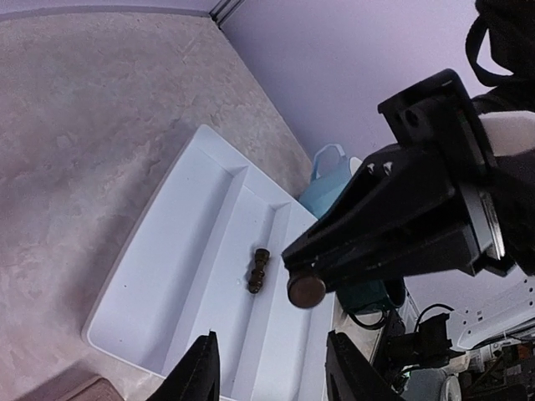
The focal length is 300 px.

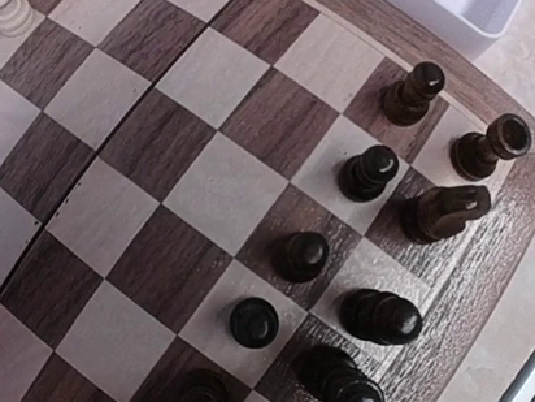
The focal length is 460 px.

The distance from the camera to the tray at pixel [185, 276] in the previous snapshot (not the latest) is 27.8 centimeters.
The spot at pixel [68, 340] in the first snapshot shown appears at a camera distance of 17.7 centimeters.
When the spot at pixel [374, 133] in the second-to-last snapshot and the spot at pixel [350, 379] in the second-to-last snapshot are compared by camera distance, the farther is the spot at pixel [374, 133] in the second-to-last snapshot.
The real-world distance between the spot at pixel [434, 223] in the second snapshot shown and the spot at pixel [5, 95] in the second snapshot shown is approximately 15.6 centimeters.
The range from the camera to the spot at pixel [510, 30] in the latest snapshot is 19.8 centimeters.
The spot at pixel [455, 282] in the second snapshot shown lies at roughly 14.7 centimeters from the camera.
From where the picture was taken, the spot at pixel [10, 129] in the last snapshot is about 14.9 centimeters away.
